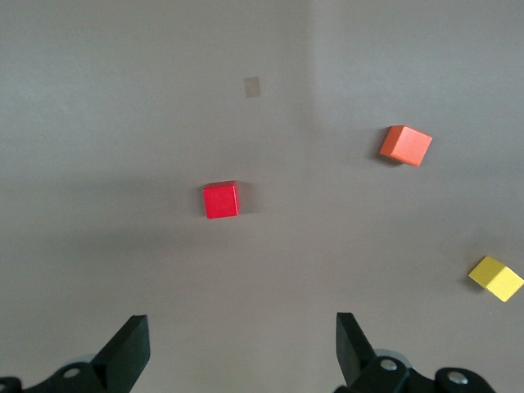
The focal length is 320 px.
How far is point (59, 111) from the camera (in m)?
0.494
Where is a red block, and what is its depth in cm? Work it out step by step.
Position in the image: (221, 196)
Opposite edges: (219, 183), (223, 217)
Apparent span = sqrt((223 - 219)**2 + (217 - 183)**2) = 34 px
Real span ~ 5.4 cm
Distance from the camera = focal length * real span / apparent span = 320 * 5.4 / 34 = 50.8 cm
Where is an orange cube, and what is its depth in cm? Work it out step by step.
Position in the image: (406, 145)
Opposite edges: (387, 137), (425, 153)
Apparent span = sqrt((425 - 387)**2 + (153 - 137)**2) = 41 px
Real span ~ 6.2 cm
Distance from the camera = focal length * real span / apparent span = 320 * 6.2 / 41 = 48.4 cm
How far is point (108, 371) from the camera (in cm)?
11.4
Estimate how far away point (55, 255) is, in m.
0.545
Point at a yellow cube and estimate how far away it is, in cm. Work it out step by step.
Position in the image: (492, 274)
Opposite edges: (488, 290), (505, 266)
Apparent span = sqrt((505 - 488)**2 + (290 - 266)**2) = 29 px
Real span ~ 4.9 cm
Distance from the camera = focal length * real span / apparent span = 320 * 4.9 / 29 = 54.1 cm
